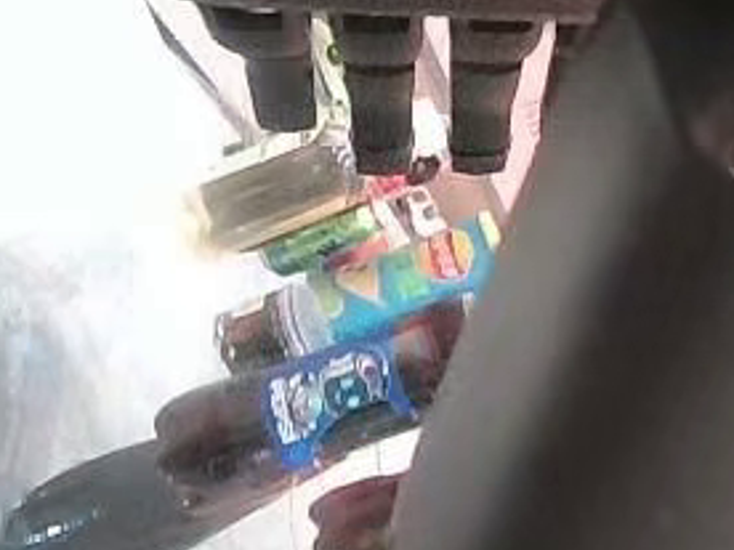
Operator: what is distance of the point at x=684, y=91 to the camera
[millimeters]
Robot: 60
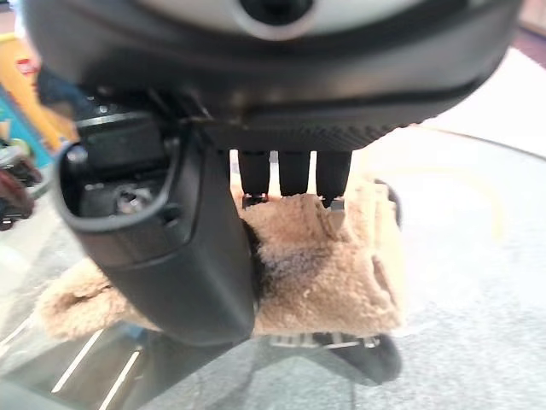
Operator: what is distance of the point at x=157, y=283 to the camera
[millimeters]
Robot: 69
